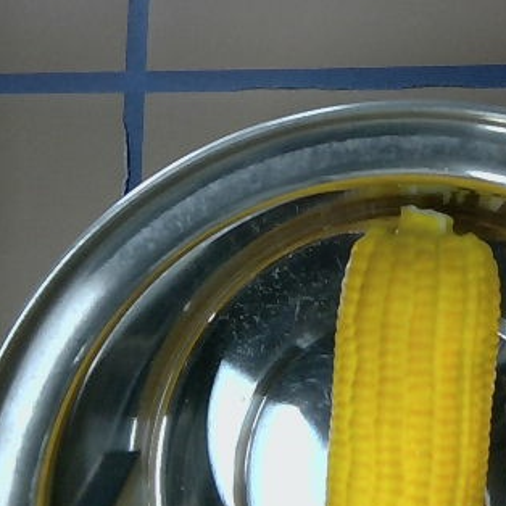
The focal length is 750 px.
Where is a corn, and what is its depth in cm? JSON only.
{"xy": [421, 298], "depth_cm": 21.2}
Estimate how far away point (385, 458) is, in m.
0.212
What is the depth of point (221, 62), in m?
0.330
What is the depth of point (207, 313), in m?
0.253
